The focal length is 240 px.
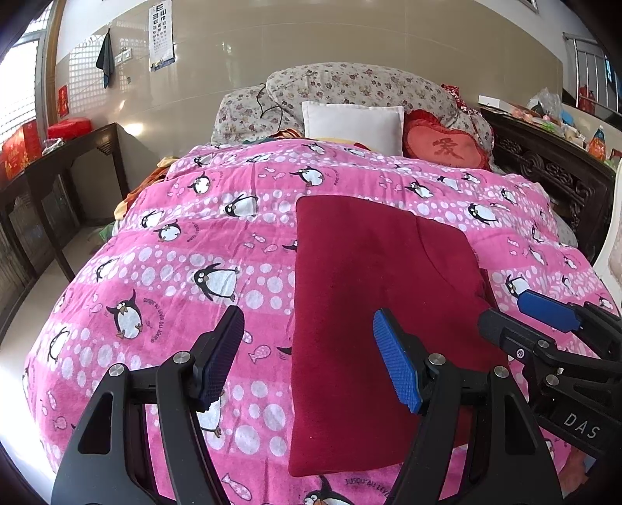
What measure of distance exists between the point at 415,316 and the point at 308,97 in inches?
38.52

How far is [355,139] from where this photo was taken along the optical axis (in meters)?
0.778

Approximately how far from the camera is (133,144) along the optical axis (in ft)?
3.976

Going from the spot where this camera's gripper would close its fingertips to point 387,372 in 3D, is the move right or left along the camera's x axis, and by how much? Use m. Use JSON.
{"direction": "right", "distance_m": 0.051}

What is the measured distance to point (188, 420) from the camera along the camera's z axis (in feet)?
0.154

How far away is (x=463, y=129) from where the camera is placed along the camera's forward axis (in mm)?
842

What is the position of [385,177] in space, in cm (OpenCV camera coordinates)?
(13.1, -12.8, 37.3)

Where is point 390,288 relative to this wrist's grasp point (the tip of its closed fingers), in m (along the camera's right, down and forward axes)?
(0.065, -0.008, 0.048)

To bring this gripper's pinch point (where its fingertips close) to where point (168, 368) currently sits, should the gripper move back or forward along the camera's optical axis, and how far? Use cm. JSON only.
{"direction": "back", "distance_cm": 6.5}

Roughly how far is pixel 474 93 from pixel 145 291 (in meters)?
1.759

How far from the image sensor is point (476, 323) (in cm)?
13.8

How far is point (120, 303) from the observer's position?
19.8 cm

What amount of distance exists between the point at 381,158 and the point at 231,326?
0.547m

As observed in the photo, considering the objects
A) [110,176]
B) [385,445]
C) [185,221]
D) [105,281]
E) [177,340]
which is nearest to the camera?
[385,445]

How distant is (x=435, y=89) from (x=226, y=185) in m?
1.070

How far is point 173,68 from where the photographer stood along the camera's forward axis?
920mm

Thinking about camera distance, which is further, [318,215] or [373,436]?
[318,215]

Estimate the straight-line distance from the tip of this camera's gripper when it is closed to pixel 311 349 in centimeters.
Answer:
3.0

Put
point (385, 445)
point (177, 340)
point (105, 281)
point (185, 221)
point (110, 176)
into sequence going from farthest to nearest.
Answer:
point (110, 176)
point (185, 221)
point (105, 281)
point (177, 340)
point (385, 445)

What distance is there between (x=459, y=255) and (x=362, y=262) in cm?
10.0

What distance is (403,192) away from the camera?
360 millimetres

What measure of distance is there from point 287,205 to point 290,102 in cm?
76.3

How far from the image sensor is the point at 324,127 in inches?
31.54

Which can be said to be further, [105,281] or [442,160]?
[442,160]

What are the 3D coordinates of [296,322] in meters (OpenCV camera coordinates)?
(-0.007, 0.048, 0.165)

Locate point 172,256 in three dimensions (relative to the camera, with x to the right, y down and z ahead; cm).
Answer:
(-16.3, 0.3, 25.8)
